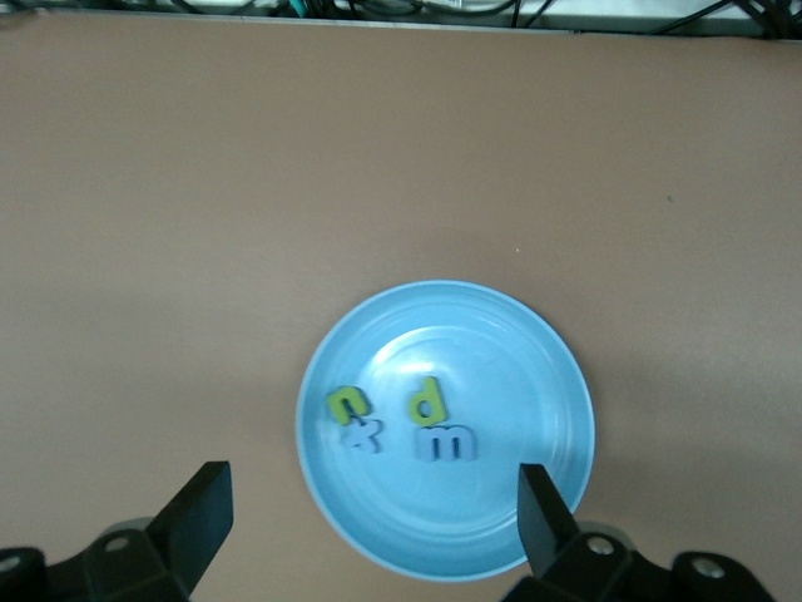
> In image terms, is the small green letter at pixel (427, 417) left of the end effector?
no
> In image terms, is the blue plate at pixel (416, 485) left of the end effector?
no
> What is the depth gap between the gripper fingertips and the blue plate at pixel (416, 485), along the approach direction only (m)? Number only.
0.170
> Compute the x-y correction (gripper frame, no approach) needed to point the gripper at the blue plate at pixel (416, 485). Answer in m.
0.018 right, then 0.079 down
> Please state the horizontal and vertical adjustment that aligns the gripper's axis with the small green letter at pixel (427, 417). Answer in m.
0.026 right, then 0.031 down
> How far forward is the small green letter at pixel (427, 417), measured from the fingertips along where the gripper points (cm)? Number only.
17.5
